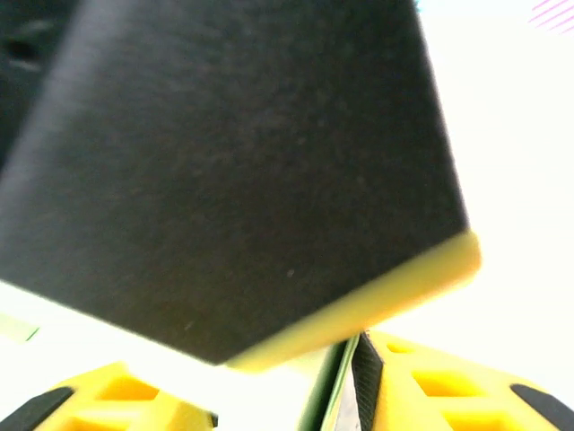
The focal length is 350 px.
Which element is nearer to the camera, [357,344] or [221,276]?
[221,276]

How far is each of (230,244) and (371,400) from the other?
0.192 ft

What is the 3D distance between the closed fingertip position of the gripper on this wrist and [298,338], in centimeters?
5.3

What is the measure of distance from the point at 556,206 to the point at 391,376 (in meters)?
0.194

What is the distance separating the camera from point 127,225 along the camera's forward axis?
3.6 centimetres

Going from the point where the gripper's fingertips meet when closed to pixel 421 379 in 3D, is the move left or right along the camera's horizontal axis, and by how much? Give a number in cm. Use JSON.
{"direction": "right", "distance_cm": 2.6}

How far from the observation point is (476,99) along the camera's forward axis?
0.274 metres

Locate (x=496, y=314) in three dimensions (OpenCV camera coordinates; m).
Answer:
(0.099, 0.045, 0.162)

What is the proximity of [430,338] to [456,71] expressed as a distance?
0.816ft

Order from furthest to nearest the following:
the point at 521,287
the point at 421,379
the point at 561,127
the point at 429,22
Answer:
the point at 429,22 > the point at 561,127 > the point at 521,287 > the point at 421,379

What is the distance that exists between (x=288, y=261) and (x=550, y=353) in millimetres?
169

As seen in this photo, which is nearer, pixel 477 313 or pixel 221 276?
pixel 221 276

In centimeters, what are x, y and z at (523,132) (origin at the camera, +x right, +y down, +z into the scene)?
(16.8, -5.9, 24.4)

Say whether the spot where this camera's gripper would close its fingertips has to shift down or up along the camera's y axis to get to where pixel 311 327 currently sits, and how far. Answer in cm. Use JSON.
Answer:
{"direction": "up", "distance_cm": 2.2}

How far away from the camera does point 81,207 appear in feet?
0.117

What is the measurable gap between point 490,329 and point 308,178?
165mm

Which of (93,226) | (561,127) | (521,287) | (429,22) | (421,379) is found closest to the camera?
(93,226)

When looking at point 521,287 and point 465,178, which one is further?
point 465,178

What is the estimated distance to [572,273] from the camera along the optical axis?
172 mm

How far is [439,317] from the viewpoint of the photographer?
164 mm

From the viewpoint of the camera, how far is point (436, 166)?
0.030 metres

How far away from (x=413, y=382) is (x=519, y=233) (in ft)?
0.540

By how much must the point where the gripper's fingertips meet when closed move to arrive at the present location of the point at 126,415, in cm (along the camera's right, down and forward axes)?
(-2.7, -0.3, -3.6)

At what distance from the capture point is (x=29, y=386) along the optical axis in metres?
0.159

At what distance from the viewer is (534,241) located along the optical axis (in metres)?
0.186

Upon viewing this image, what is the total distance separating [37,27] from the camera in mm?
31

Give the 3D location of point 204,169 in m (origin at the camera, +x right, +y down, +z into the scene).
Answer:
(-0.007, -0.004, 0.032)
